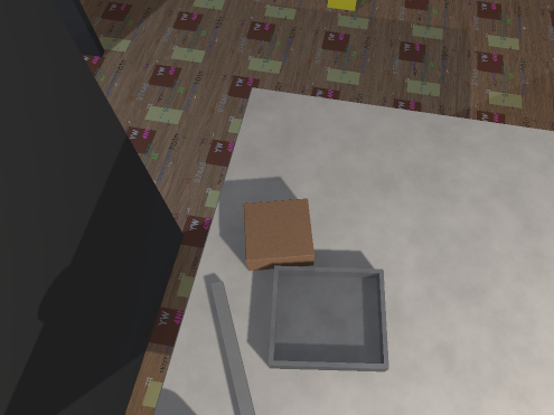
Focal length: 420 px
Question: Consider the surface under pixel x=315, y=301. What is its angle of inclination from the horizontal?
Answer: 0 degrees

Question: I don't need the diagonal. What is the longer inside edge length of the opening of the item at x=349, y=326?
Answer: 0.14 metres

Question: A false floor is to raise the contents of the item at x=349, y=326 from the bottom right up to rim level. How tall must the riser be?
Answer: 0.02 metres

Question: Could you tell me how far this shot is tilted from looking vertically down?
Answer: 29 degrees

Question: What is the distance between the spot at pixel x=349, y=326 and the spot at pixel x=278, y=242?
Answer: 0.15 metres

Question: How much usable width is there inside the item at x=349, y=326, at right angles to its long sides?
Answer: 0.12 metres

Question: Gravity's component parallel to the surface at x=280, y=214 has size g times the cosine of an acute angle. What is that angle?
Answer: 90 degrees

